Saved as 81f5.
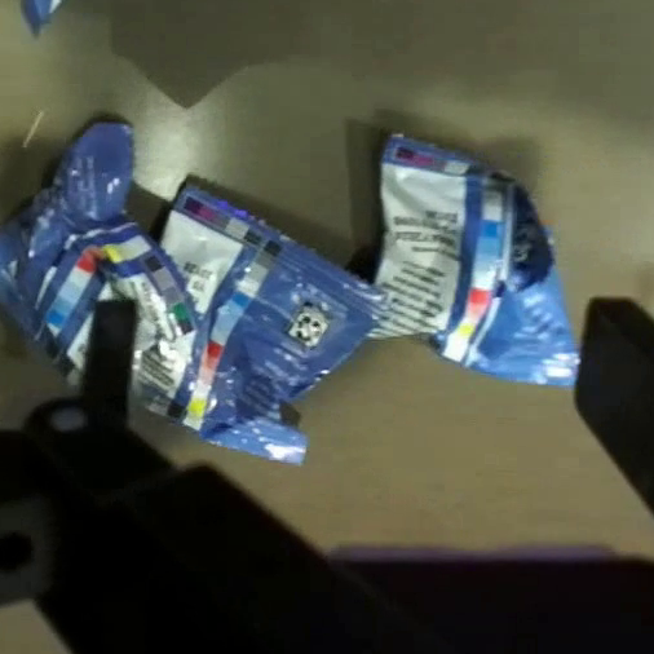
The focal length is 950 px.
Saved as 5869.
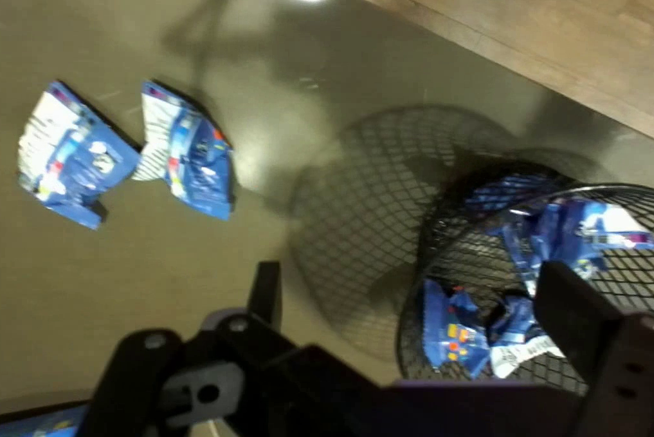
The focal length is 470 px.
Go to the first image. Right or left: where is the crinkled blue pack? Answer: right
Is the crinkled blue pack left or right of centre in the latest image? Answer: left
